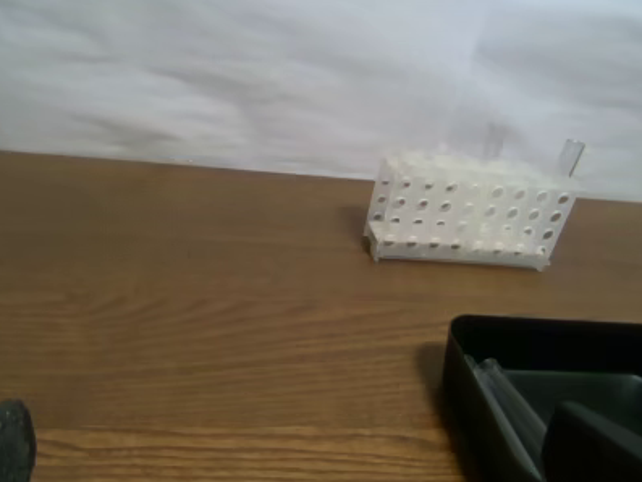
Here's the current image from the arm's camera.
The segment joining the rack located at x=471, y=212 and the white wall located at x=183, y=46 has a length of 341 mm.
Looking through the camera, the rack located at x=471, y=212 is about 490 mm away.
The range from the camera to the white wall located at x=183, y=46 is 545 mm.
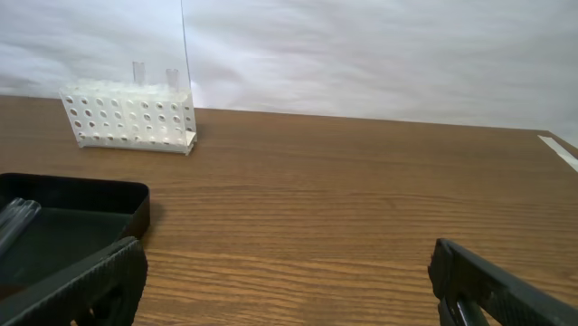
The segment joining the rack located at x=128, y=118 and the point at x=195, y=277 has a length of 280 mm.
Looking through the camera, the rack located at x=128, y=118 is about 439 mm away.
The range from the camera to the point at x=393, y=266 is 308 mm.
